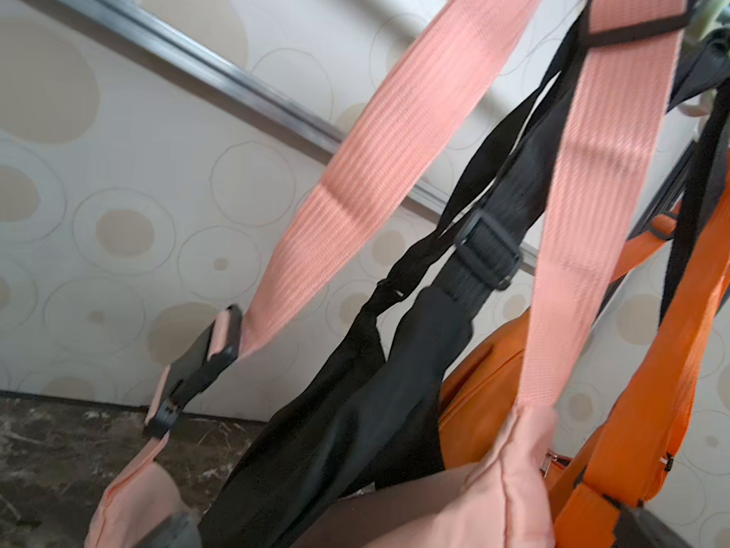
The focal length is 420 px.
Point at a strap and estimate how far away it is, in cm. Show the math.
Location: (446, 70)
Edge pixels: (366, 107), (433, 158)
Apparent size = sqrt((433 - 366)**2 + (158 - 107)**2) = 84 px
Physical size ~ 3.5 cm
Distance = focal length * physical size / apparent size = 420 * 3.5 / 84 = 17.5 cm
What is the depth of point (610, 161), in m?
0.175
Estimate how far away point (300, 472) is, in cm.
18.1
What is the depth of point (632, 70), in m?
0.172
